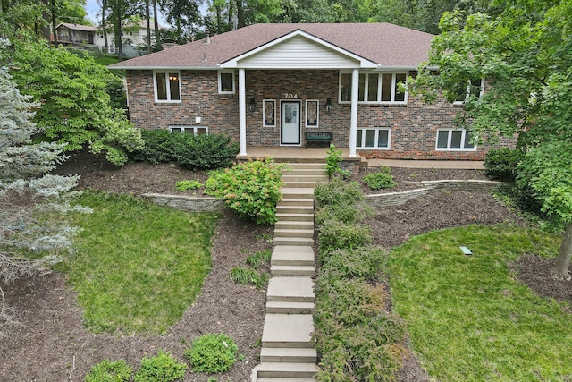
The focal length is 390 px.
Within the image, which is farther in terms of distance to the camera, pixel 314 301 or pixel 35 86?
pixel 35 86

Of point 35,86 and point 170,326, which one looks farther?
point 35,86

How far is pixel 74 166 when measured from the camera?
42.7 feet

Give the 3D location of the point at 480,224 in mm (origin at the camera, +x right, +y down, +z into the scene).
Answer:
(5263, 895, 10664)

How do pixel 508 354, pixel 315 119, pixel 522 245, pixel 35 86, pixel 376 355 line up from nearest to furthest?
1. pixel 376 355
2. pixel 508 354
3. pixel 522 245
4. pixel 35 86
5. pixel 315 119

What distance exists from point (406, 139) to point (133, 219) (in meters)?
10.7

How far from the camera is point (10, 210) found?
7.43 m

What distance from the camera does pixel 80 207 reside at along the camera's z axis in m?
8.02

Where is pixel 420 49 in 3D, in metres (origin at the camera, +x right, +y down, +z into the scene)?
(5.43, -5.70, 15.90)

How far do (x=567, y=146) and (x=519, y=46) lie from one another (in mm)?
2436

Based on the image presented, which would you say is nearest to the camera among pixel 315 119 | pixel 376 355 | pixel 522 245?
pixel 376 355

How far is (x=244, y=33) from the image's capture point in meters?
18.0

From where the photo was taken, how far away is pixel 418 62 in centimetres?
1478

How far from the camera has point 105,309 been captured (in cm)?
776

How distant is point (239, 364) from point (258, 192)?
4274 millimetres

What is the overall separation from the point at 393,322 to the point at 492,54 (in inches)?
234

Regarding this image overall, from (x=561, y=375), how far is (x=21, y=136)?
1050 centimetres

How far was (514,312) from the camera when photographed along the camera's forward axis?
25.2ft

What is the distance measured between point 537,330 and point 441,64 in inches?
225

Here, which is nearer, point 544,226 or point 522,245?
point 544,226

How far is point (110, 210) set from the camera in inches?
432

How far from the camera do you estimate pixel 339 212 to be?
9.38 metres

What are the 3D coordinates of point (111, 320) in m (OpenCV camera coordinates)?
(-3.34, 2.48, 7.52)
